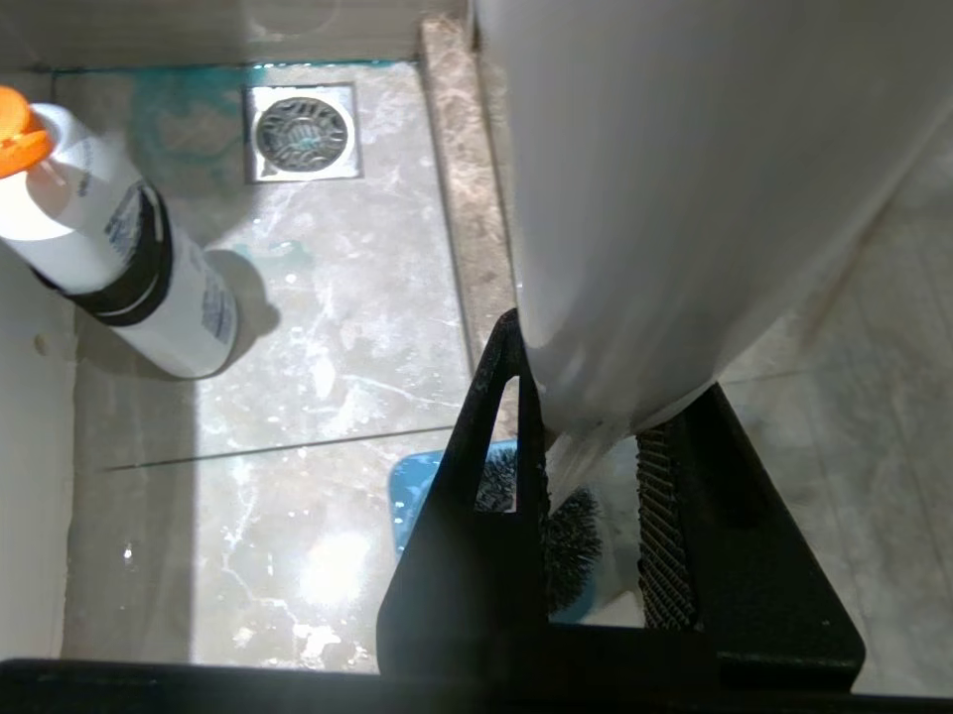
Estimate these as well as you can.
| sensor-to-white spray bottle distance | 294 mm |
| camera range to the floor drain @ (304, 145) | 575 mm |
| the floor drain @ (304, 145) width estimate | 93 mm |
